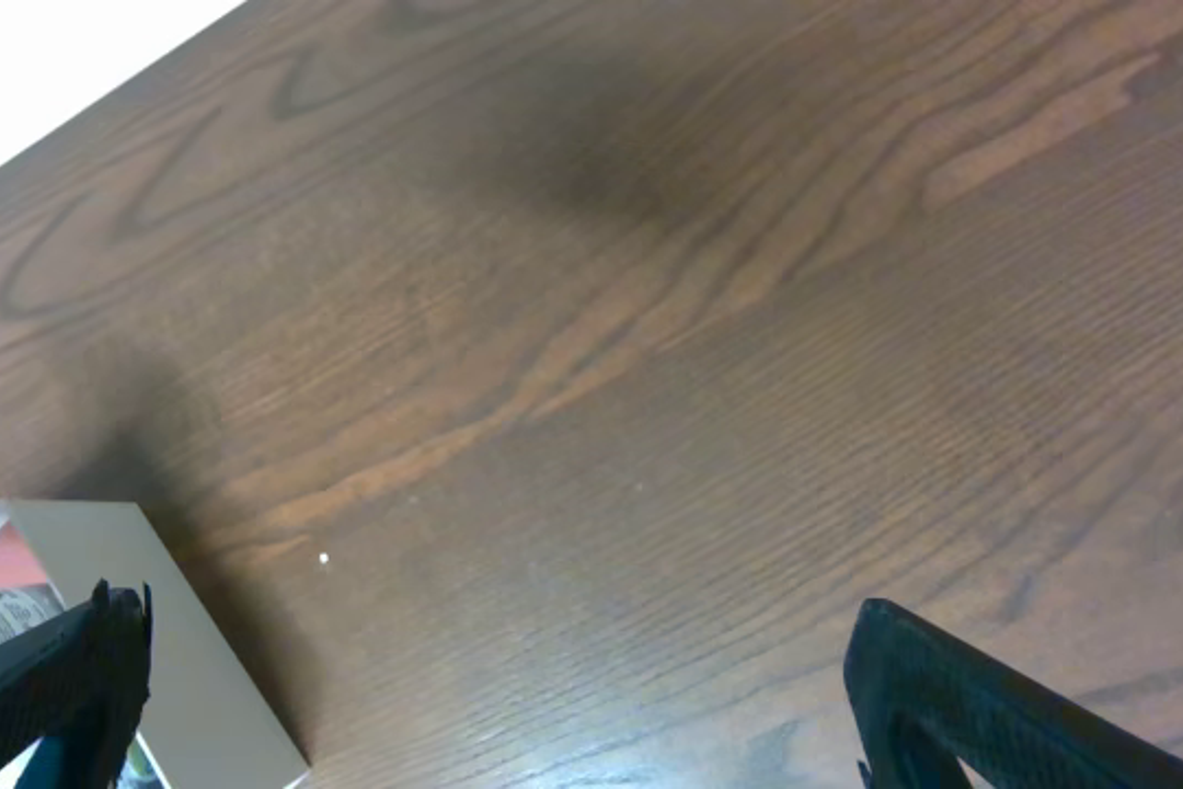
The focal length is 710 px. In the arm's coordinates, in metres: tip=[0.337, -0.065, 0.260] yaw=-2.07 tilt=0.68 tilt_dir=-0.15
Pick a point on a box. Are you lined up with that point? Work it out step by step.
Box: pixel (60, 544)
Going straight down, the gripper lands at: (642, 570)
Gap right in the image ≈ -0.279 m
Gap up in the image ≈ 0.008 m
Image right, in the arm's axes = (cos(yaw), sin(yaw)) = (cos(-2.07), sin(-2.07)) = (-0.479, -0.878)
Image up, in the arm's axes = (-sin(yaw), cos(yaw)) = (0.878, -0.479)
Move = gap right * image right + gap up * image up = -0.279 * (-0.479, -0.878) + 0.008 * (0.878, -0.479) = (0.141, 0.241) m
New position = tip + move = (0.337, -0.065) + (0.141, 0.241) = (0.478, 0.176) m
Length of the move = sqrt(0.141^2 + 0.241^2) = 0.279 m
Lined up (within 0.02 m)? 0.279 >= 0.02, so no
